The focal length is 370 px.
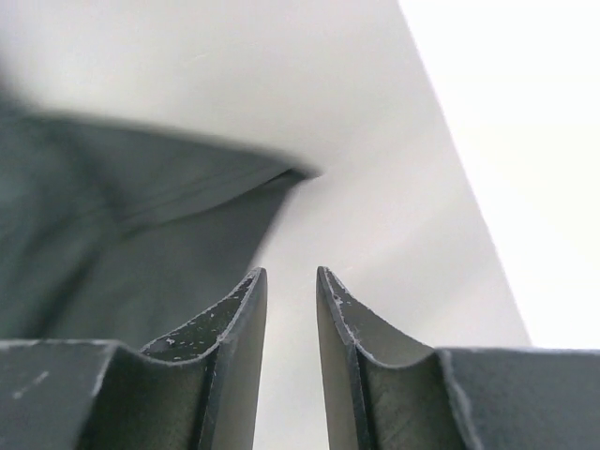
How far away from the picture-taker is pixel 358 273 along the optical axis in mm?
281

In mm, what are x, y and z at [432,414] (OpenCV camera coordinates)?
(14, 20, 39)

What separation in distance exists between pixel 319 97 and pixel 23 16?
6.75 inches

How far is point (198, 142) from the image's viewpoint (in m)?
0.228

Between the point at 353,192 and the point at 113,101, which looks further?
the point at 353,192

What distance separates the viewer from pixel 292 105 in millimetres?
248

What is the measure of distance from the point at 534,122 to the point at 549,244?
0.112 metres

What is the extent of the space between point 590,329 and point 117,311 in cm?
38.6

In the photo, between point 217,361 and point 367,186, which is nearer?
point 217,361

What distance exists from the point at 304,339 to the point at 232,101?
0.173m

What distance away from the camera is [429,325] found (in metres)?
0.313

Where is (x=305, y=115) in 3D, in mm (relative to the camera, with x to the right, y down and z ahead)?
(4, -77, 252)

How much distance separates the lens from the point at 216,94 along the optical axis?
0.230 meters

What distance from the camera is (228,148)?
235mm

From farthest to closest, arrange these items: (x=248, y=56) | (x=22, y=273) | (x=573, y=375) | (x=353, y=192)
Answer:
1. (x=353, y=192)
2. (x=248, y=56)
3. (x=22, y=273)
4. (x=573, y=375)

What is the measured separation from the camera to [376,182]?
10.95 inches

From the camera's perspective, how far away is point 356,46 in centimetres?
26.0

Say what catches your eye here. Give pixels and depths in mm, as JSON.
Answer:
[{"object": "sleeve", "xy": [141, 216], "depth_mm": 220}]
